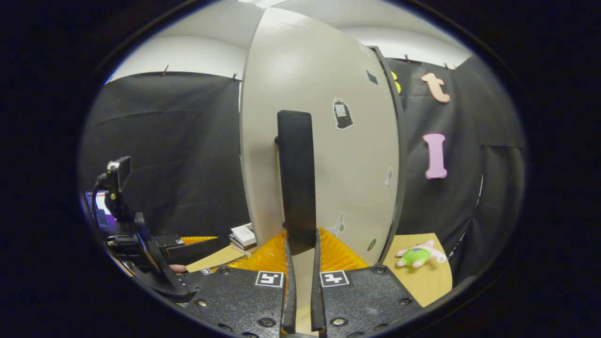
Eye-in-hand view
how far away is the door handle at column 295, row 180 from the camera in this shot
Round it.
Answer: 11 centimetres.
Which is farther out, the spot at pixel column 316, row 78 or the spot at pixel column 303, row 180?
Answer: The spot at pixel column 316, row 78.
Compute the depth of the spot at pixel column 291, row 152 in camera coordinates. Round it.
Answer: 11 centimetres.
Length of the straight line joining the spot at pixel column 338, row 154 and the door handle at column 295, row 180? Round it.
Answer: 8 centimetres.
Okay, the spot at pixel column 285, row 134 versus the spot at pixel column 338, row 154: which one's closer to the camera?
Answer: The spot at pixel column 285, row 134.
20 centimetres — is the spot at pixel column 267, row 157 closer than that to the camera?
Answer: Yep.
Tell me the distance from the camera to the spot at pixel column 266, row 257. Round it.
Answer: 9 centimetres.
